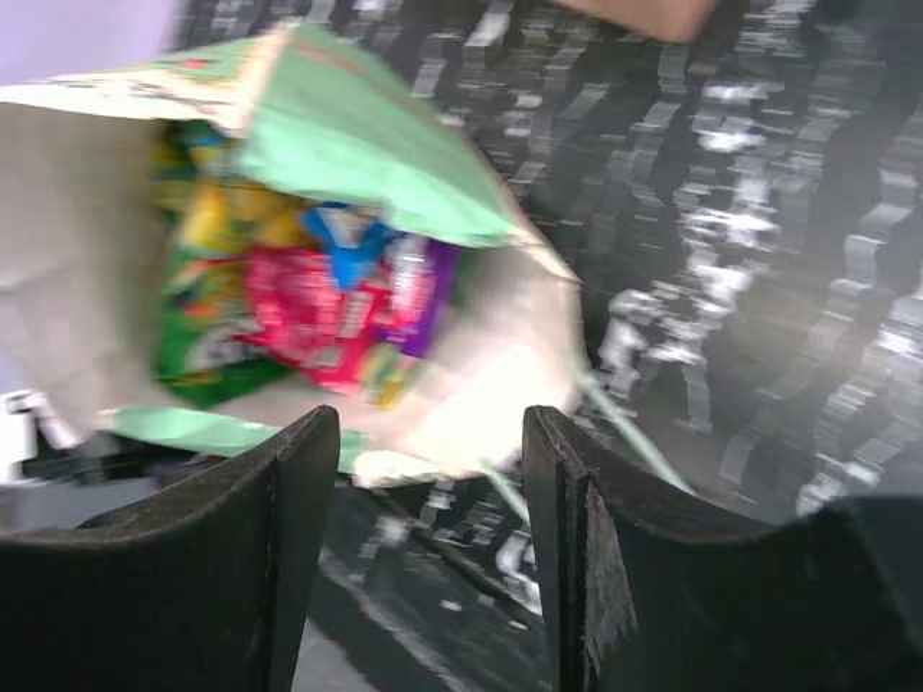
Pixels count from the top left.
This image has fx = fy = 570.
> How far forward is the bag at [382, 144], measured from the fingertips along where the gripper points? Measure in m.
Roughly 0.13 m ahead of the tips.
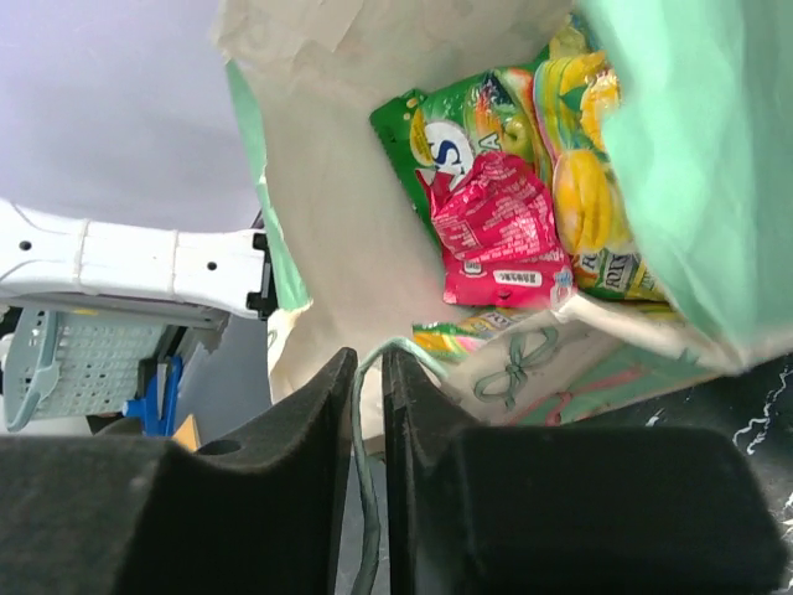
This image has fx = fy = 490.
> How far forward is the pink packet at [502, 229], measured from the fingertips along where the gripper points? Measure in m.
Roughly 0.11 m ahead of the tips.
